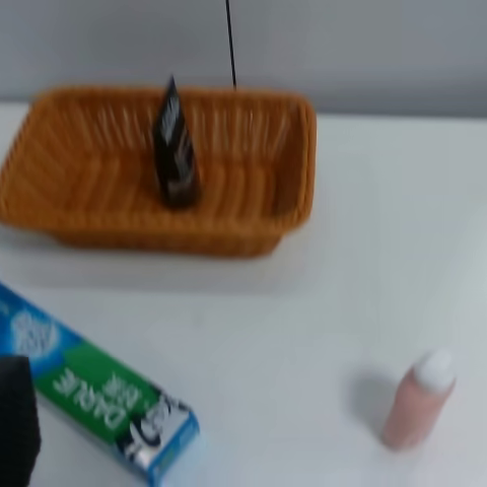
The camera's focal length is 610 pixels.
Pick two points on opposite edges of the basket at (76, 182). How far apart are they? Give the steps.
True size ≈ 29.2 cm
Edges: (7, 160), (312, 177)
Apparent size = sqrt((312 - 7)^2 + (177 - 160)^2) = 305 px
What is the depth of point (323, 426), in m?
0.510
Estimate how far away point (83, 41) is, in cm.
70.7
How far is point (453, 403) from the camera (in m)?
0.521
